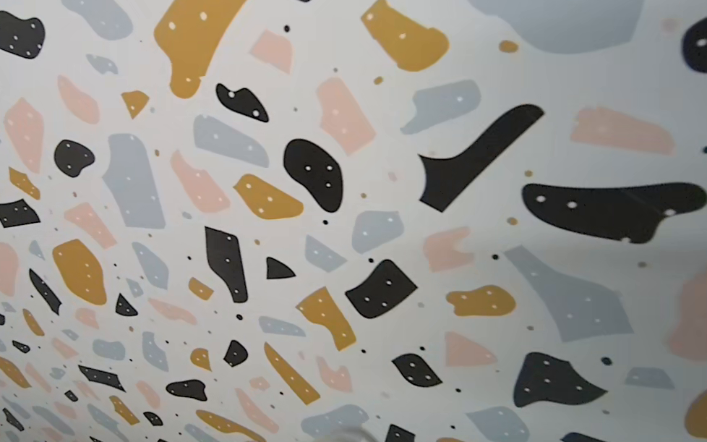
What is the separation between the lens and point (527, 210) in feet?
0.804

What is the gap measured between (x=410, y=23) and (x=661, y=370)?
0.639ft

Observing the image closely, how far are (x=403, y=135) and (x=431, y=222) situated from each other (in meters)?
0.046

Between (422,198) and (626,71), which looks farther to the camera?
(422,198)

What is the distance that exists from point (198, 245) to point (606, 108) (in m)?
0.227

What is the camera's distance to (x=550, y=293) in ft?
0.876

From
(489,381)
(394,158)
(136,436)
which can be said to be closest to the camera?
(394,158)

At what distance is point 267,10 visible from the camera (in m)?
0.218

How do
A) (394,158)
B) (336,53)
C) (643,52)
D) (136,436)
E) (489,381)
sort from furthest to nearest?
1. (136,436)
2. (489,381)
3. (394,158)
4. (336,53)
5. (643,52)

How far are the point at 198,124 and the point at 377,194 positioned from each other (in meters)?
0.104

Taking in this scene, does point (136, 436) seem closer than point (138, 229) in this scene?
No

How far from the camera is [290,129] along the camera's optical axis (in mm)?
249

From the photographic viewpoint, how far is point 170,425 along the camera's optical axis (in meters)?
0.454

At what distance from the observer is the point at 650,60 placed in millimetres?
202

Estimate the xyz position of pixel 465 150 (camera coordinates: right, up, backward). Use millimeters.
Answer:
(46, 30, -235)

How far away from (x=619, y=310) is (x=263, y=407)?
0.252 m

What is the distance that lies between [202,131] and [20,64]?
0.131 m

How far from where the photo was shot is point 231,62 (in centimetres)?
23.5

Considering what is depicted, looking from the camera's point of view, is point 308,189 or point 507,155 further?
point 308,189

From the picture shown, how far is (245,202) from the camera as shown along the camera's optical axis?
0.283 metres

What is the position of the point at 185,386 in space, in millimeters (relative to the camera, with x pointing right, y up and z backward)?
(-149, -136, -411)

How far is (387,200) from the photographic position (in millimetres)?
259

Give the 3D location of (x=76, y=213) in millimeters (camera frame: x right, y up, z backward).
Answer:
(-206, 5, -326)
